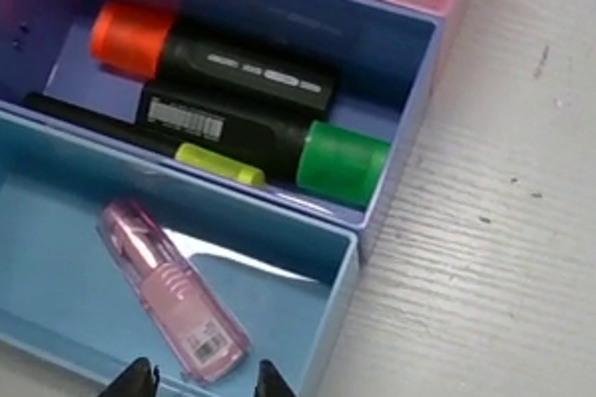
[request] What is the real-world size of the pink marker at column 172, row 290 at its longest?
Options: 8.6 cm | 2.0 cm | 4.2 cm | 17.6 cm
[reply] 8.6 cm
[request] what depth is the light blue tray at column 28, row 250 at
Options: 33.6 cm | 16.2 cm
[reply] 33.6 cm
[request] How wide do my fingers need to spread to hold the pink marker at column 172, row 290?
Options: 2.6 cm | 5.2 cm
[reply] 2.6 cm
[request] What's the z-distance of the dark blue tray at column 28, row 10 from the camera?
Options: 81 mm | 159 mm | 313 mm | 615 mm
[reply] 313 mm
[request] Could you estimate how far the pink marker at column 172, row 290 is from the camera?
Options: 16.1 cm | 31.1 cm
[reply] 31.1 cm
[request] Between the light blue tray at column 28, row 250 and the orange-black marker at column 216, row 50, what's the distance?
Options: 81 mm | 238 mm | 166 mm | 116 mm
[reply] 116 mm
